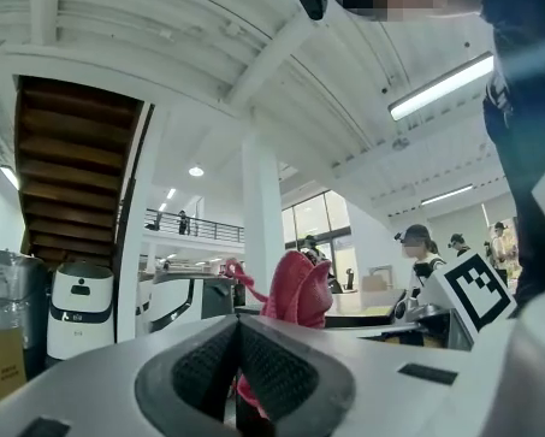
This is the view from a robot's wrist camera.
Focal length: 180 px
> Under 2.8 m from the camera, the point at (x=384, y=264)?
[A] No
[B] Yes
A
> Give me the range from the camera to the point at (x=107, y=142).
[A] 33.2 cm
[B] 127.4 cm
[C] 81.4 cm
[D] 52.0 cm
B
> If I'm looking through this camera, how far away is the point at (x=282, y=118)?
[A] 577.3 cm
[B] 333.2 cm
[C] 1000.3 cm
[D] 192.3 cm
D
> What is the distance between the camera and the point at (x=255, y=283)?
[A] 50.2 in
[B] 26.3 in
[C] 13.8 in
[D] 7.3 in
A
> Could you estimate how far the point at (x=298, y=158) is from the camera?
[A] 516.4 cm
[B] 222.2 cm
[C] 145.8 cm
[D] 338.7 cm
B
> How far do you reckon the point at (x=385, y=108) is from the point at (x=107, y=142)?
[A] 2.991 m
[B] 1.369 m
A
